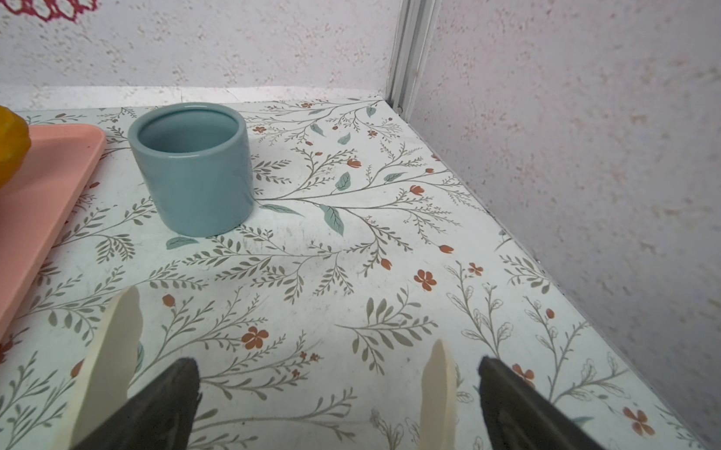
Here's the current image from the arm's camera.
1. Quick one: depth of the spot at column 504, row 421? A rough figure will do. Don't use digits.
Nine centimetres.
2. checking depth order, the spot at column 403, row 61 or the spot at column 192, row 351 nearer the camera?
The spot at column 192, row 351.
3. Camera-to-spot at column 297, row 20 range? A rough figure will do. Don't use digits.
Thirty-nine centimetres.
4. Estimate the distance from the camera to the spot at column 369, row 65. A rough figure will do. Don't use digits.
Forty-seven centimetres.
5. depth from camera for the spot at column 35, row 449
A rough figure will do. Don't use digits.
Thirteen centimetres.
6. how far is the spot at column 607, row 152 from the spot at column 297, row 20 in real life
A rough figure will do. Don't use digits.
Thirty-nine centimetres.
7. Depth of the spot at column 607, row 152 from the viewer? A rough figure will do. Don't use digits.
Twenty-six centimetres.
